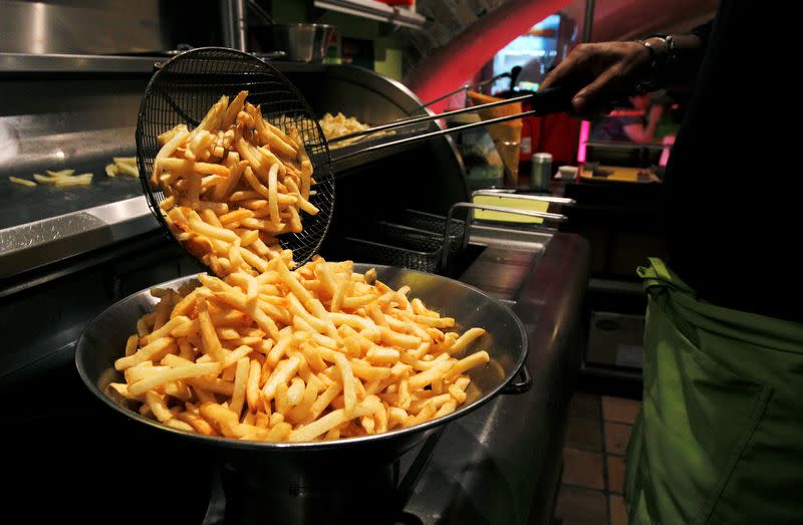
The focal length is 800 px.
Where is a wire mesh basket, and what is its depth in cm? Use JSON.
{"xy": [205, 89], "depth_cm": 104.7}
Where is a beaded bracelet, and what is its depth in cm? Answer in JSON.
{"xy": [657, 62], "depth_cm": 110.9}
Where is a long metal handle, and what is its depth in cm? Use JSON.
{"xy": [536, 102], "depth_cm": 104.3}
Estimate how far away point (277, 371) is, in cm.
69.9
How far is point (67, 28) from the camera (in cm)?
140.4
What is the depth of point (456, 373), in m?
0.762
